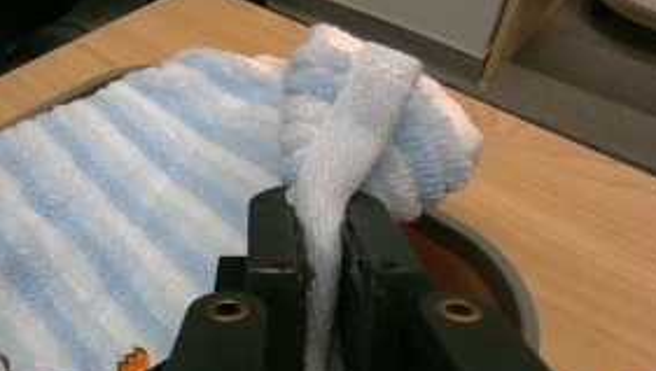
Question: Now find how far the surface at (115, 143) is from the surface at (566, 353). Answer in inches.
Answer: 8.3

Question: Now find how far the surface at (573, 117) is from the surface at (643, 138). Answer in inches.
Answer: 6.1

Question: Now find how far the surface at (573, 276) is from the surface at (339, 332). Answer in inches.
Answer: 8.4

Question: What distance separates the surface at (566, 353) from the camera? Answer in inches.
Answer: 9.4

